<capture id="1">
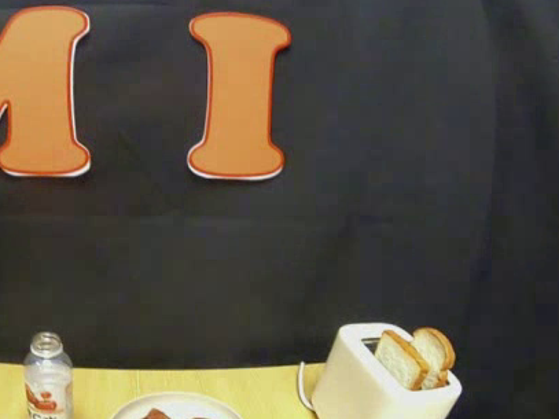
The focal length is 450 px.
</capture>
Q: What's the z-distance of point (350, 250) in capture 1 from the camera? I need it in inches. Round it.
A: Relative to the camera, point (350, 250) in capture 1 sits at a depth of 33 in.
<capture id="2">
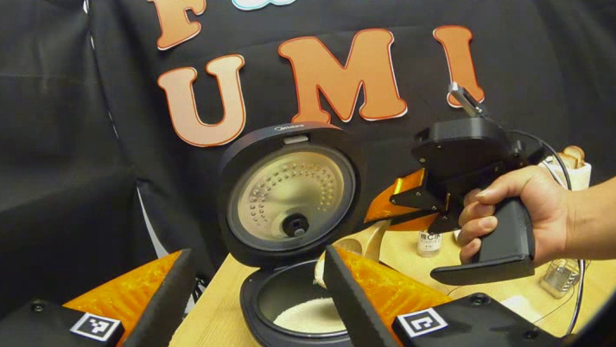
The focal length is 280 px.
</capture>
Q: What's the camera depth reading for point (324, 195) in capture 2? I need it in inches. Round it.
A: Seen from the camera, point (324, 195) in capture 2 lies at a depth of 18 in.
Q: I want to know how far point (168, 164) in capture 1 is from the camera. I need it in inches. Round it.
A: Point (168, 164) in capture 1 lies at roughly 27 in from the camera.
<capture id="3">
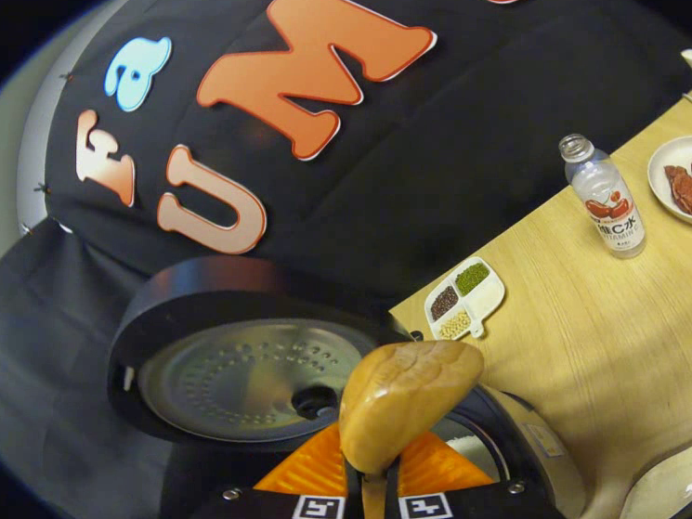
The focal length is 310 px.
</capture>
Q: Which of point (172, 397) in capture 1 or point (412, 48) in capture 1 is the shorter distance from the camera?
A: Of point (172, 397) in capture 1 and point (412, 48) in capture 1, the shallower in depth is point (172, 397) in capture 1.
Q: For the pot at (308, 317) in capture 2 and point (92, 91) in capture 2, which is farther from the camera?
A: Ranking the pot at (308, 317) in capture 2 and point (92, 91) in capture 2 by depth, the farther comes out as point (92, 91) in capture 2.
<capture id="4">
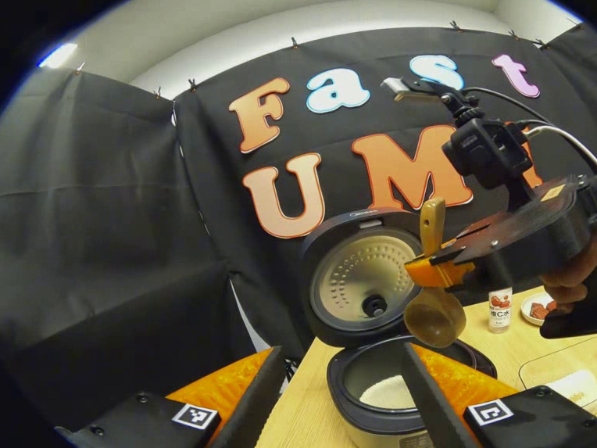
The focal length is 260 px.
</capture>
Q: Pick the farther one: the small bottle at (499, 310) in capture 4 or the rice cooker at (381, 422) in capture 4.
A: Between the small bottle at (499, 310) in capture 4 and the rice cooker at (381, 422) in capture 4, the more distant from the lens is the small bottle.
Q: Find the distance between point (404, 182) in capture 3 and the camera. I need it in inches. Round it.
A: As far as I can tell, point (404, 182) in capture 3 is 21 in from the camera.
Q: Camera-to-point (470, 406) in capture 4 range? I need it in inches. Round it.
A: Looking through the camera, point (470, 406) in capture 4 is about 2 in away.
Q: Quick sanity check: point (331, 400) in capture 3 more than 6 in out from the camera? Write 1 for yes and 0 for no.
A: 1
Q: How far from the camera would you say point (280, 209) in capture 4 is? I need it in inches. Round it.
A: Point (280, 209) in capture 4 is at a depth of 36 in.
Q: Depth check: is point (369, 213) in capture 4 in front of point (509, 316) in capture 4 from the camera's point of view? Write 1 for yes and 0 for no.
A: 1
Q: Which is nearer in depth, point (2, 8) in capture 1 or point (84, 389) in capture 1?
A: Comparing point (2, 8) in capture 1 and point (84, 389) in capture 1, the smaller distance from the camera belongs to point (2, 8) in capture 1.
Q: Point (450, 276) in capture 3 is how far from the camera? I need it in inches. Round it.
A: Point (450, 276) in capture 3 lies at roughly 23 in from the camera.
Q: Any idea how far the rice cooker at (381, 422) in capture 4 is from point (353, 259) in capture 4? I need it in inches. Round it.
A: The distance separating the rice cooker at (381, 422) in capture 4 and point (353, 259) in capture 4 is roughly 10 in.
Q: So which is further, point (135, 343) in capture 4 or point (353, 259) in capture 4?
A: Depth comparison of point (135, 343) in capture 4 and point (353, 259) in capture 4: the farther is point (135, 343) in capture 4.
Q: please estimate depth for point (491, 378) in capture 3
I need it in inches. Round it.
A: Point (491, 378) in capture 3 appears at a camera distance of 15 in.
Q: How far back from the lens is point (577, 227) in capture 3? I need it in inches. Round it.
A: Point (577, 227) in capture 3 appears at a camera distance of 15 in.
